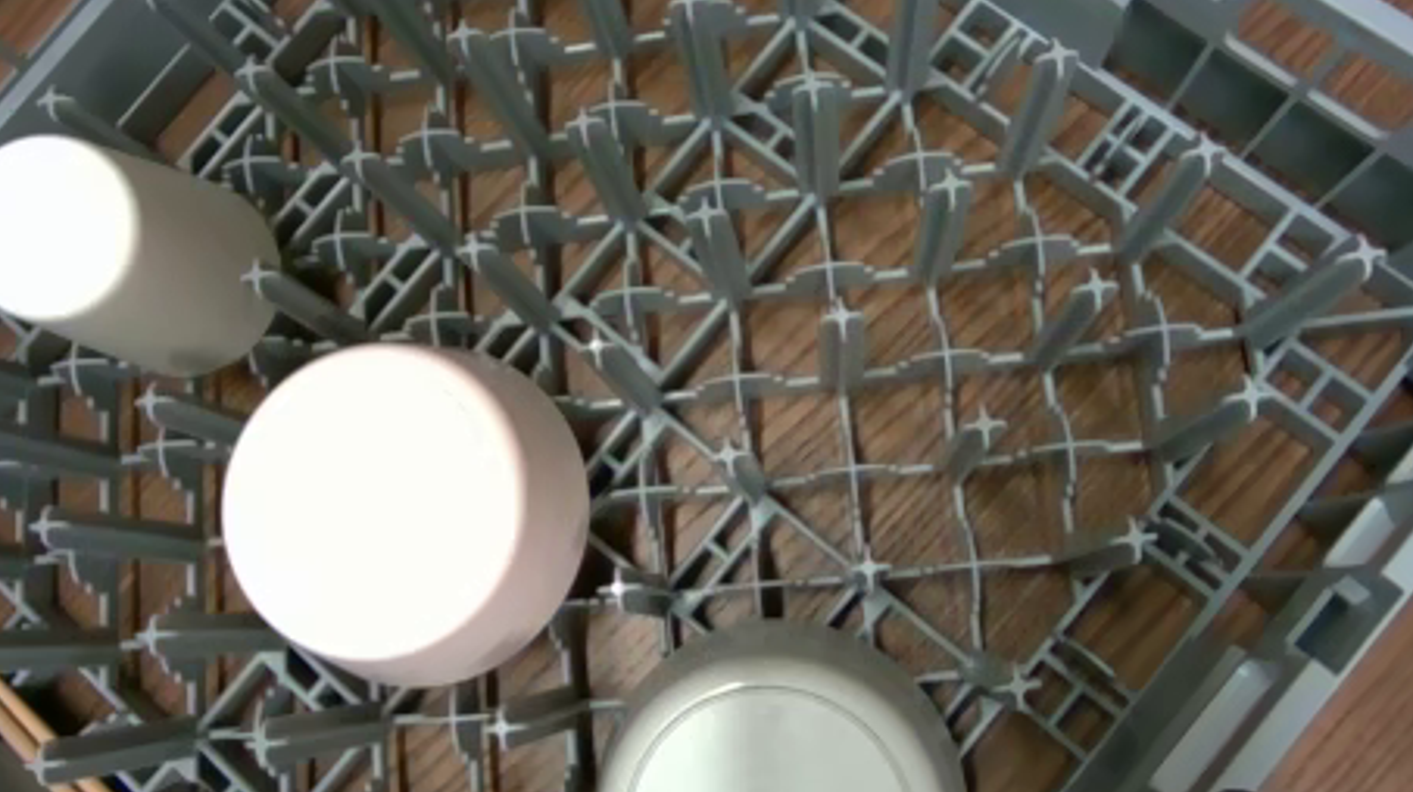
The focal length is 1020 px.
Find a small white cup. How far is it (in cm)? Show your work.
Location: (107, 244)
Edge pixels: (81, 340), (152, 164)
Size in the image = √((152 - 81)² + (340 - 164)²) = 190 px
Physical size ≈ 6.0 cm
Distance from the camera = focal length · physical size / size in the image = 1020 · 6.0 / 190 = 32.2 cm
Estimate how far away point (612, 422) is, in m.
0.39
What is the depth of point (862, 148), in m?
0.39
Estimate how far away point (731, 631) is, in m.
0.31
